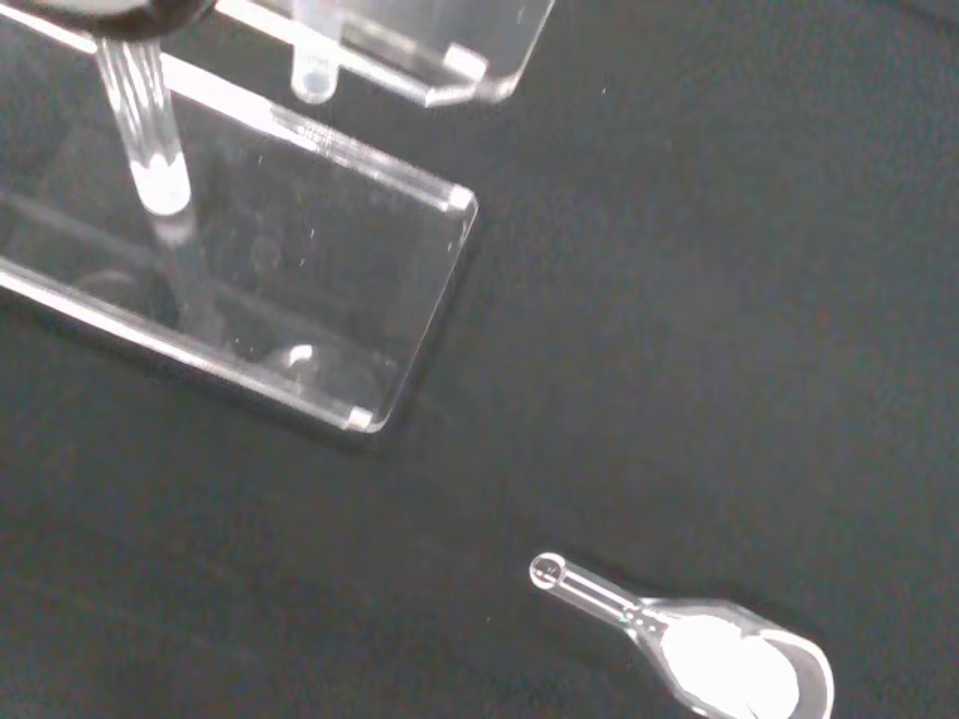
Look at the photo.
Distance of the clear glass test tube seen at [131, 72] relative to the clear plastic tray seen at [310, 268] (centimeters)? 9.3cm
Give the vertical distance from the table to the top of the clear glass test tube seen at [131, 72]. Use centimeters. 8.5cm
